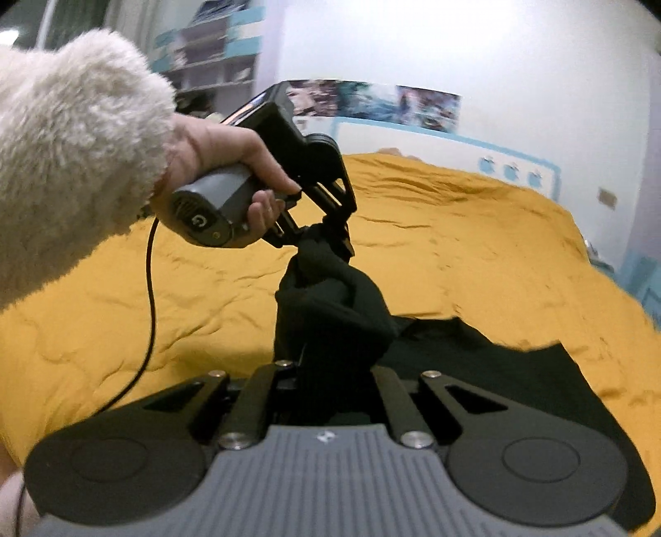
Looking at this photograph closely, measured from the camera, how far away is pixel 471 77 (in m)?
1.619

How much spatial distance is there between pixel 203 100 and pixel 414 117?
1850 millimetres

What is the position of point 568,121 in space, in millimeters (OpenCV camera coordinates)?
(1618, -1072, 1435)

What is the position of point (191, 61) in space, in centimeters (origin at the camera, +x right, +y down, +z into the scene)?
(-119.6, -188.5, 200.3)

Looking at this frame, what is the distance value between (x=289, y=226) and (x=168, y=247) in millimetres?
402

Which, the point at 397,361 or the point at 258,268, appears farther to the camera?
the point at 258,268

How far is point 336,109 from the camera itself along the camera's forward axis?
2.045m

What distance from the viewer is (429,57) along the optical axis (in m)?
1.669

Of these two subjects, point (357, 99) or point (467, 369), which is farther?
point (357, 99)

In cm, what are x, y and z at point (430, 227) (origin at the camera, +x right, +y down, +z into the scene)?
(38.0, -19.4, 112.7)

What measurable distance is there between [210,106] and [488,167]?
2311 mm

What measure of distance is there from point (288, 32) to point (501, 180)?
1978mm

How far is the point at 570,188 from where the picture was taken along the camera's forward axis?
158.8cm

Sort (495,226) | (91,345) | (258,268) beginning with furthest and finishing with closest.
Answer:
1. (495,226)
2. (258,268)
3. (91,345)

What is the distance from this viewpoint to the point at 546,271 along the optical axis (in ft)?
2.659

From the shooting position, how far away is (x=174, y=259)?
0.563 metres

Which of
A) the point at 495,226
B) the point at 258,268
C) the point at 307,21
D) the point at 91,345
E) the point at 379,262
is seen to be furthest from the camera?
the point at 307,21

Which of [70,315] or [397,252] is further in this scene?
[397,252]

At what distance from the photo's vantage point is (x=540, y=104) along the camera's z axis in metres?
1.483

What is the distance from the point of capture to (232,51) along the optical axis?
1819 mm

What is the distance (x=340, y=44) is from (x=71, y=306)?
237.8 cm

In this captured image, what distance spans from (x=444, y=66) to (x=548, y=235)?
133.4 cm

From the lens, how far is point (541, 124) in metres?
1.536
